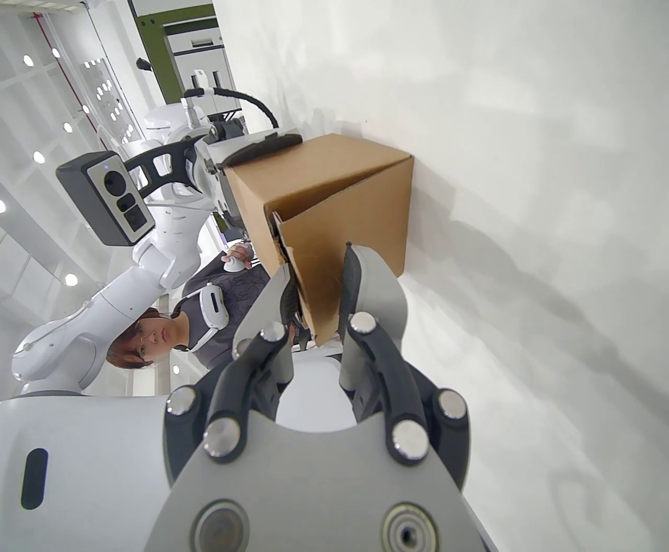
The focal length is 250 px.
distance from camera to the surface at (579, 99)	54 millimeters
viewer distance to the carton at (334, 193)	115 millimeters
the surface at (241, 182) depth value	131 millimeters
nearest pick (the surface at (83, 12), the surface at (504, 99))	the surface at (504, 99)
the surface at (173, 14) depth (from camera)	619 millimeters
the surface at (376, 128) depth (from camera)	139 millimeters
